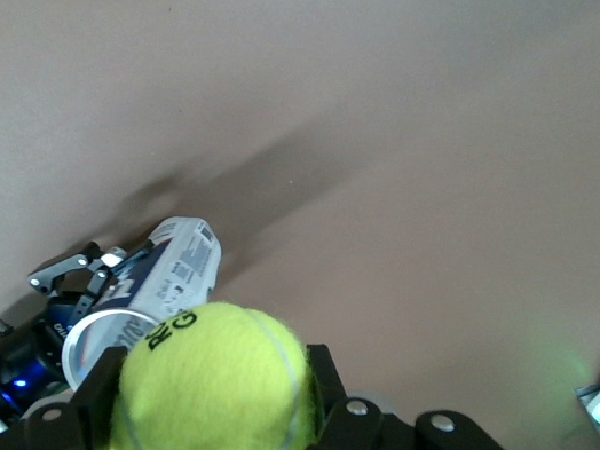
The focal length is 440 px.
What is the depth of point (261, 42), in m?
0.41
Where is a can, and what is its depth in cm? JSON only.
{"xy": [167, 278], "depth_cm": 32.2}
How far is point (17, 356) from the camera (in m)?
0.37
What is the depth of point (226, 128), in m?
0.44
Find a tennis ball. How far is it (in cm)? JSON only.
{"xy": [215, 400], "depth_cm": 11.5}
